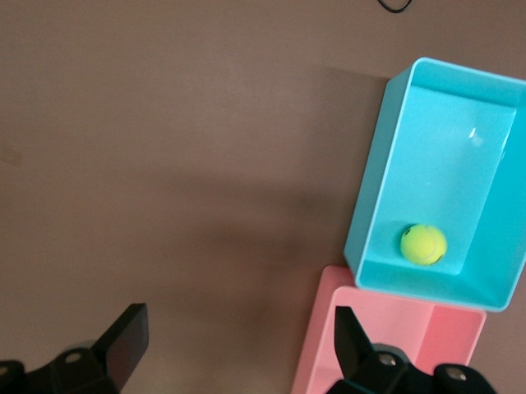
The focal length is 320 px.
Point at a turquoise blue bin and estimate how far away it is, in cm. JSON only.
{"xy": [446, 167], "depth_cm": 53.5}
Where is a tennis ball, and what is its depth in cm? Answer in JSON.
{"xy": [424, 244], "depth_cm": 49.9}
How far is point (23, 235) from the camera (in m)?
0.525
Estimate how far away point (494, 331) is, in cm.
60.3
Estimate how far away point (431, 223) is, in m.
0.554
